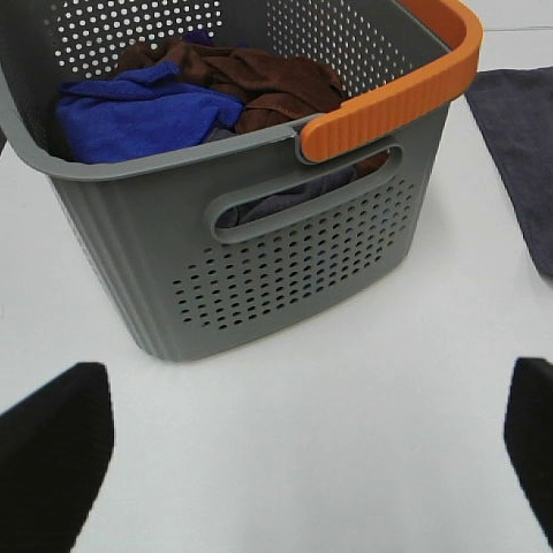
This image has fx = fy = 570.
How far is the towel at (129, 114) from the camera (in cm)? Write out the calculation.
Physical size ≈ 12.9 cm
Edge pixels: (64, 129), (223, 93)
Size in the image = sqrt((223 - 64)^2 + (129 - 93)^2) = 163 px
Distance from the camera = focal length * physical size / size in the image = 570 * 12.9 / 163 = 45.1 cm
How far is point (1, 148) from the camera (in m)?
0.602
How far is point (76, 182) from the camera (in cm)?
25.4
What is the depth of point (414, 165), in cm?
35.6
